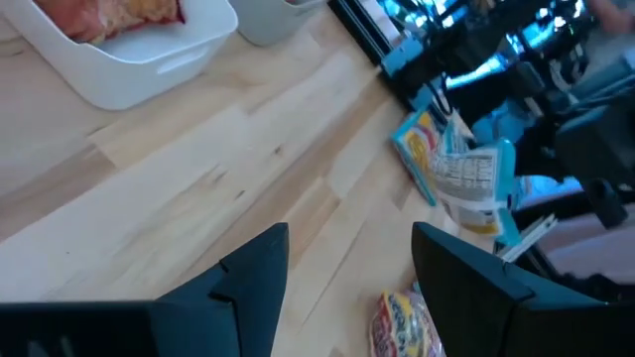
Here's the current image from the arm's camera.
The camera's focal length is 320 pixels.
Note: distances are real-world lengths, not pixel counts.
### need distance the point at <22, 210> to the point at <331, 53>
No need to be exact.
around 18 inches

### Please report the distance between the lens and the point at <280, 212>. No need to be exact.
around 14 inches

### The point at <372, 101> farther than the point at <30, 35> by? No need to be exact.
around 12 inches

